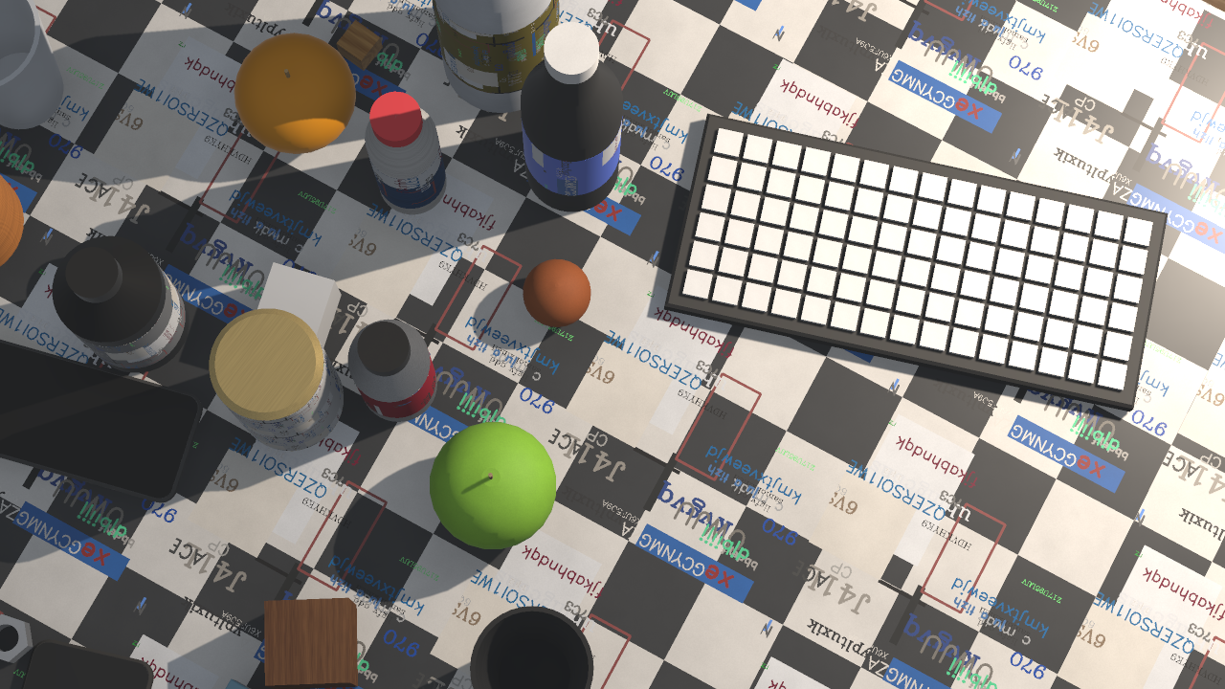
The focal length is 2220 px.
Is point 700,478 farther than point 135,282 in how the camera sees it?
Yes

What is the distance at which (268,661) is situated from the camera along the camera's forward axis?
1.314 metres

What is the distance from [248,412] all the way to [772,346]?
34.1 cm

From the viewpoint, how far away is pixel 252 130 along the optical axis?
1386 millimetres

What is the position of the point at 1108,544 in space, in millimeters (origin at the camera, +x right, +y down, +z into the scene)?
(310, 125, 1386)

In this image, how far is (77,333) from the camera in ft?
4.278

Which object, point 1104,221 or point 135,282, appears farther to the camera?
point 1104,221

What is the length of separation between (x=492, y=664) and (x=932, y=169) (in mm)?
419

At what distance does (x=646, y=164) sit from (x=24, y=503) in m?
0.446

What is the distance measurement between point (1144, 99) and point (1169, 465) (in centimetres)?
24.1

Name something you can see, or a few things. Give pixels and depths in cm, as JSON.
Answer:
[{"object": "bottle", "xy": [392, 370], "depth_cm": 128.2}]

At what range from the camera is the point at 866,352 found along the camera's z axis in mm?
1402

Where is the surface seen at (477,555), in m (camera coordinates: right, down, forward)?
(-0.084, 0.131, 1.378)

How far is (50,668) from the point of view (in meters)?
1.352

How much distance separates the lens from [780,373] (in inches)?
55.30

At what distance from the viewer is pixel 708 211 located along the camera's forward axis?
141.1cm

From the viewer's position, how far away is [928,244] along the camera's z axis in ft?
4.611
